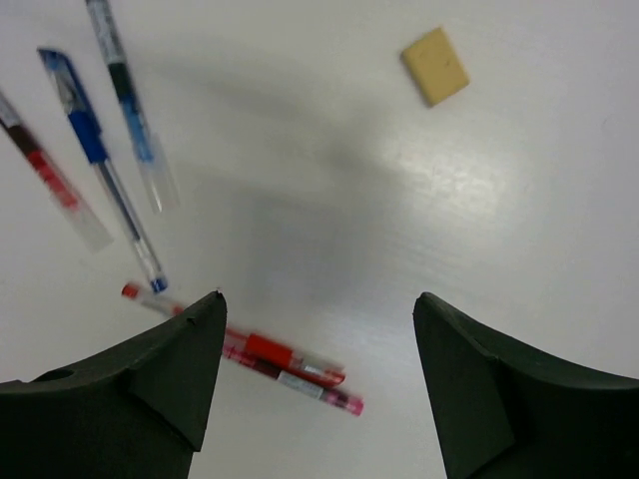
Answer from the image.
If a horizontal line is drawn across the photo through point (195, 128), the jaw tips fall below it.
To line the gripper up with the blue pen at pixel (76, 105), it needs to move 0.135 m left.
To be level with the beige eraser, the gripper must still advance 0.118 m.
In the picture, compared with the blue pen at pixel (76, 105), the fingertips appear lower.
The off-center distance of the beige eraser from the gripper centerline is 0.058 m right.
